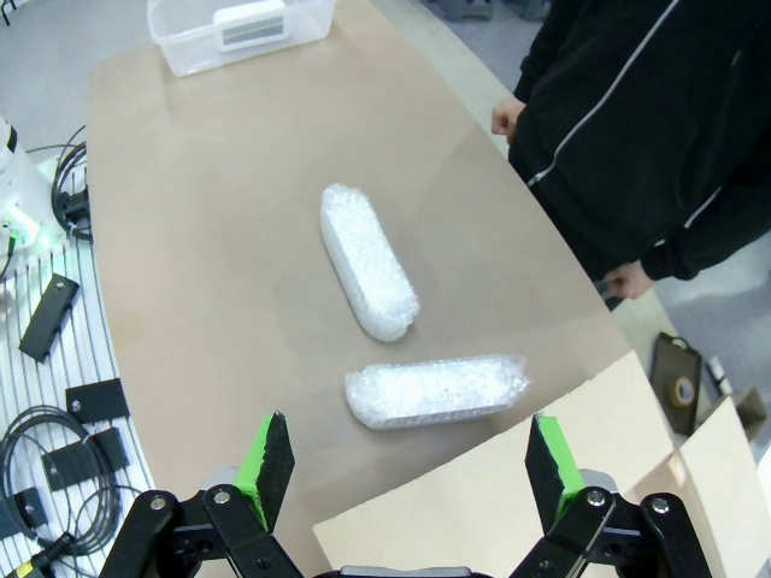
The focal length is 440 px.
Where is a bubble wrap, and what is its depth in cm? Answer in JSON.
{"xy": [381, 295], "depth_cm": 42.9}
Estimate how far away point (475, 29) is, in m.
2.16
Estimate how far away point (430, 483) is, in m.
0.32
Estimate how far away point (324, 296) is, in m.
0.50
